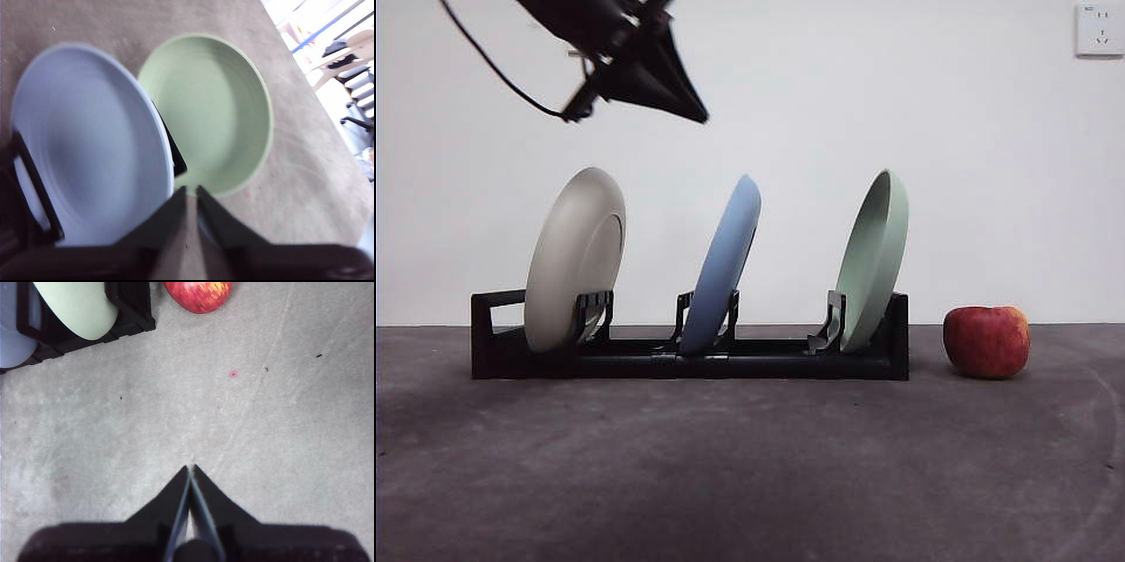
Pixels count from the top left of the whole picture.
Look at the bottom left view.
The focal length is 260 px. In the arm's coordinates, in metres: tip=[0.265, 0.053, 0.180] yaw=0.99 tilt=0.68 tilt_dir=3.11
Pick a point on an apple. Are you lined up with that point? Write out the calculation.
Apple: at (199, 293)
Spot straight below the gripper: (251, 473)
Gap right in the image ≈ -0.035 m
Gap up in the image ≈ 0.183 m
Image right, in the arm's axes = (cos(yaw), sin(yaw)) = (cos(0.99), sin(0.99)) = (0.549, 0.836)
Image up, in the arm's axes = (-sin(yaw), cos(yaw)) = (-0.836, 0.549)
Move = gap right · image right + gap up · image up = -0.035 · (0.549, 0.836) + 0.183 · (-0.836, 0.549) = (-0.172, 0.071) m
Goal = tip + move = (0.265, 0.053) + (-0.172, 0.071) = (0.093, 0.124) m
Distance to move = √((-0.172)² + 0.071²) = 0.186 m
Lined up (within 0.02 m)? 0.186 ≥ 0.02, so no
